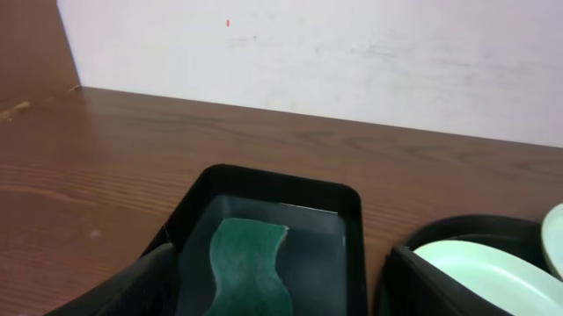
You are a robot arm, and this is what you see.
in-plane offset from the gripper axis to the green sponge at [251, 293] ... Left: 0.025 m / down: 0.124 m.
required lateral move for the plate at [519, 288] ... Right.
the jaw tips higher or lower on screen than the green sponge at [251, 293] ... Higher.
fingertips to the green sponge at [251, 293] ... 0.153 m.
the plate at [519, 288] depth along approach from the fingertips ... 0.121 m.
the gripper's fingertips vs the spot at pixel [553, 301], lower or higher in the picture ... Higher.
